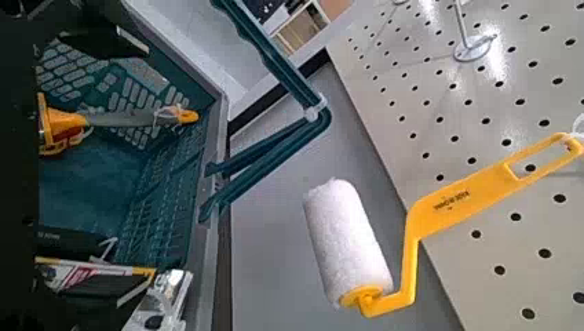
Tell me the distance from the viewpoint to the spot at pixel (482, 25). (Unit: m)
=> Roughly 0.316 m from the viewpoint.
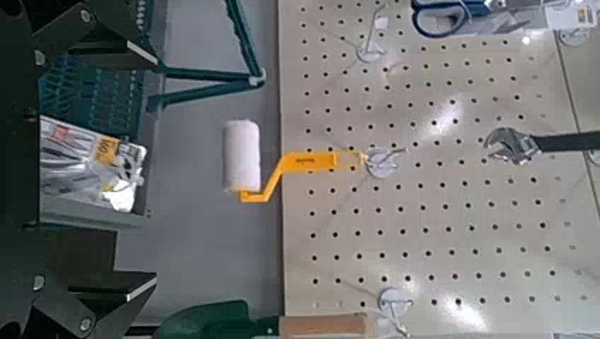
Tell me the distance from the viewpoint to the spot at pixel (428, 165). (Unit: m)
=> Roughly 0.408 m from the viewpoint.
